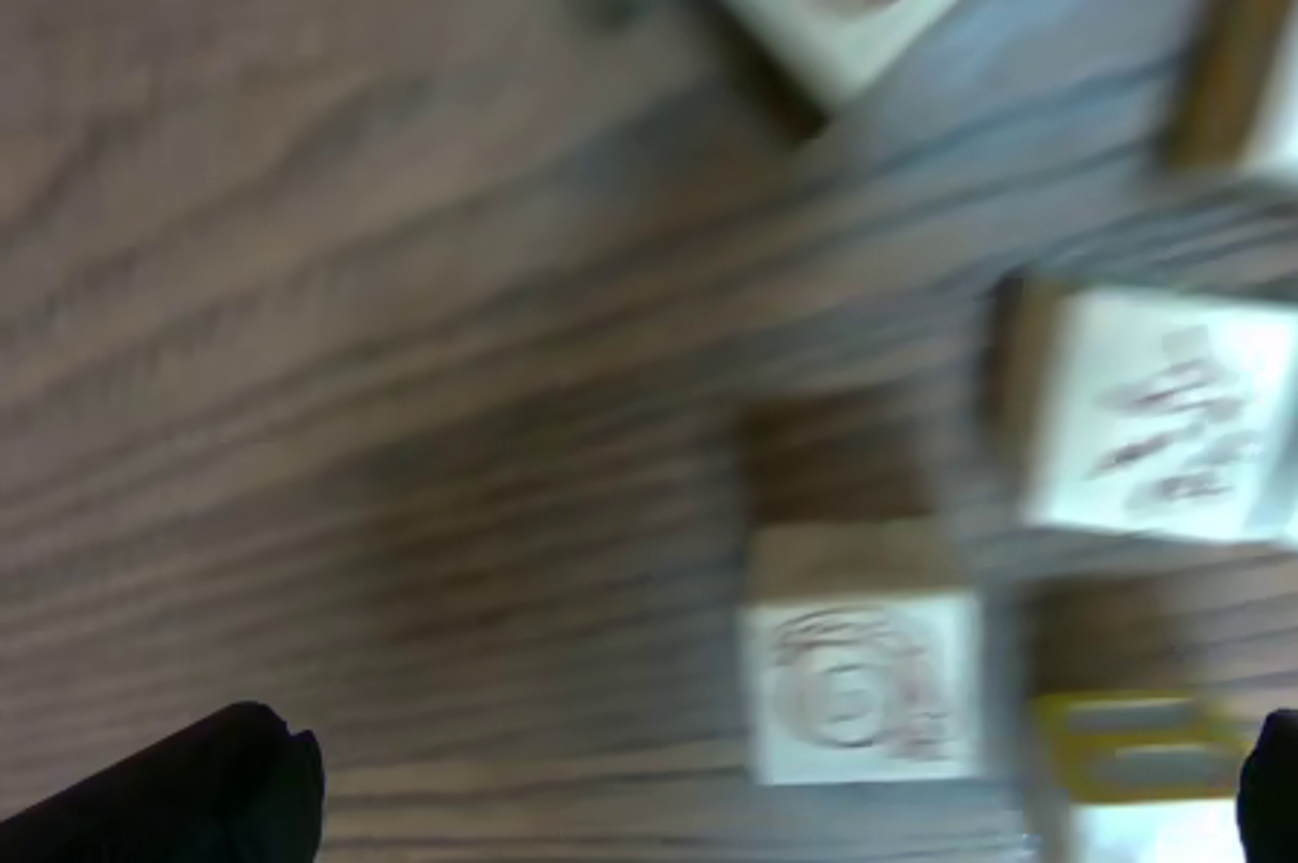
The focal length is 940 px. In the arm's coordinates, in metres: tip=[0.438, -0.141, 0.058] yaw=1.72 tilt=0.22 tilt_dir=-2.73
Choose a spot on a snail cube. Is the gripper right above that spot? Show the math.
Snail cube: pixel (864, 615)
Spot straight below the gripper: (753, 622)
Error right in the picture ≈ 0.014 m
Error up in the picture ≈ 0.001 m
Picture right, in the arm's axes = (cos(yaw), sin(yaw)) = (cos(1.72), sin(1.72)) = (-0.149, 0.989)
Picture up, in the arm's axes = (-sin(yaw), cos(yaw)) = (-0.989, -0.149)
Move = error right · picture right + error up · picture up = 0.014 · (-0.149, 0.989) + 0.001 · (-0.989, -0.149) = (-0.003, 0.014) m
Target = tip + move = (0.438, -0.141) + (-0.003, 0.014) = (0.435, -0.127) m
Length of the move = √((-0.003)² + 0.014²) = 0.014 m
Lined up (within 0.02 m)? 0.014 < 0.02, so yes
